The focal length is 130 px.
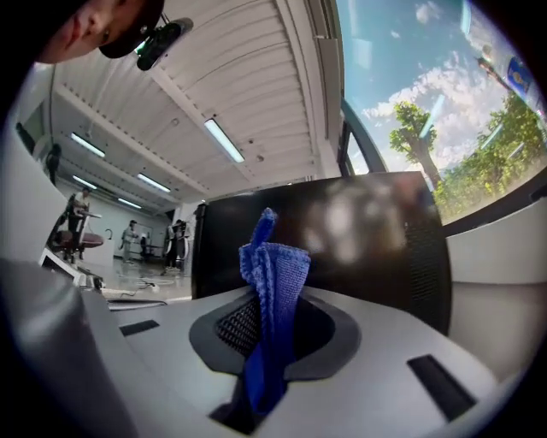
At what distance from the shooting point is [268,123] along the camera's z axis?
2.30 meters

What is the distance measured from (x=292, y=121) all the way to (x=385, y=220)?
9.721 ft

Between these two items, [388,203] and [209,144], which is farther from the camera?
[209,144]

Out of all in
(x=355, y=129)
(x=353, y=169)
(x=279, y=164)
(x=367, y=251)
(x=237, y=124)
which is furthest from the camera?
(x=279, y=164)

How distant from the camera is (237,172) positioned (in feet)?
12.39

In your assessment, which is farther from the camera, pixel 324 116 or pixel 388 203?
pixel 324 116

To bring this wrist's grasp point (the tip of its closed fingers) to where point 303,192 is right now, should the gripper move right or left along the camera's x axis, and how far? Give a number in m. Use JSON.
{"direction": "right", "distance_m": 0.040}

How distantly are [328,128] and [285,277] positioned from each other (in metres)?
2.78

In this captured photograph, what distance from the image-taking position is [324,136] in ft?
7.49

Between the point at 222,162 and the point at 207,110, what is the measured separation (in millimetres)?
1514

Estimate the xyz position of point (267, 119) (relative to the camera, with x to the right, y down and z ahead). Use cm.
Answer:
(-19.9, -202.1, 220.5)

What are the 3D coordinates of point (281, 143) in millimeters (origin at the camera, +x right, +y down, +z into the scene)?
(110, -1837, 2825)

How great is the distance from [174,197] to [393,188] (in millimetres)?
6549

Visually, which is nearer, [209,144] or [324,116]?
[324,116]

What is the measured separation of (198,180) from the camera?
12.992ft

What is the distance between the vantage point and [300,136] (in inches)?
103.77

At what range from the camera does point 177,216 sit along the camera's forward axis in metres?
4.86

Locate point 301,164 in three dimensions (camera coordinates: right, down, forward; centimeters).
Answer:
(70.9, -161.8, 357.0)

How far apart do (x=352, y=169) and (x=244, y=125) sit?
225.4cm

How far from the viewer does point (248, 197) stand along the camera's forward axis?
0.18 meters

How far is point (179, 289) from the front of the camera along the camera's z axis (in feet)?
4.37

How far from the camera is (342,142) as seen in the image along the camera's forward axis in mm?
1588

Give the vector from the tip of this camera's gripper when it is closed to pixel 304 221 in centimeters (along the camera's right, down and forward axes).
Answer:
(3.9, -5.2, 3.9)

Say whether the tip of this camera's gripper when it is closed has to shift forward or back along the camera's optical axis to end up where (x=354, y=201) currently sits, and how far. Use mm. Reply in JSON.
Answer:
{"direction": "forward", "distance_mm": 26}

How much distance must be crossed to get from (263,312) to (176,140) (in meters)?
3.82

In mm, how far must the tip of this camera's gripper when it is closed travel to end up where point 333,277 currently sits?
66

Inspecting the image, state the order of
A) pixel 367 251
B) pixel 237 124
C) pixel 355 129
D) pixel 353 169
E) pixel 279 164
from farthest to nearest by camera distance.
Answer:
1. pixel 279 164
2. pixel 237 124
3. pixel 353 169
4. pixel 355 129
5. pixel 367 251
